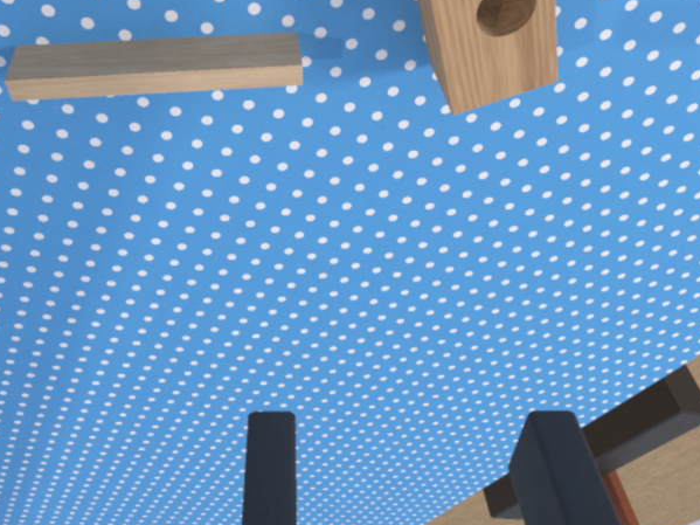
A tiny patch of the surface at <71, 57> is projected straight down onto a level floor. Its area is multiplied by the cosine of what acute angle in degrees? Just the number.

90

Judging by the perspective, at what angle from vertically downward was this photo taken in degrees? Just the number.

52

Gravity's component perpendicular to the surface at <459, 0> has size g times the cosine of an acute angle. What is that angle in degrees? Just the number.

0

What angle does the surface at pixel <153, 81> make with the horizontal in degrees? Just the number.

0

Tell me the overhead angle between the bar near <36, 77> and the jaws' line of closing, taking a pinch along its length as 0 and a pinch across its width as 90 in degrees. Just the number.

0

